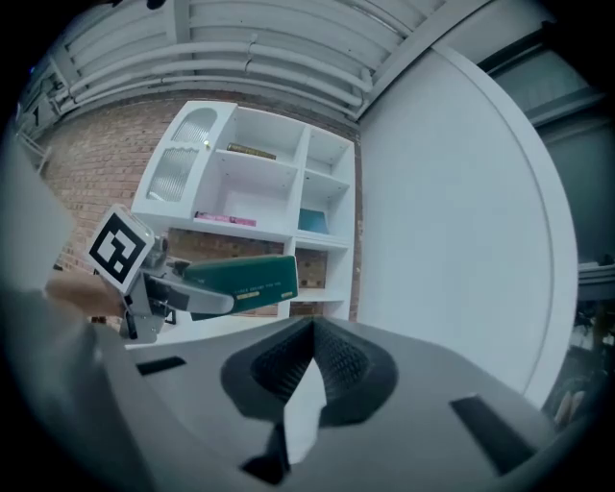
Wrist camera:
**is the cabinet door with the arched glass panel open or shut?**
it's shut

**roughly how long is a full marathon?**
about 42 km, or 26 miles

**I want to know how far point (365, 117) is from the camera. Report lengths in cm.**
I'd say 118.7 cm.

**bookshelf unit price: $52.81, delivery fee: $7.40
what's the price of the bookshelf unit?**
the bookshelf unit costs $52.81.

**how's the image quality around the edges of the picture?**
the edges are dark and warped, like a fisheye lens.

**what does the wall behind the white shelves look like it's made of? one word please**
brick

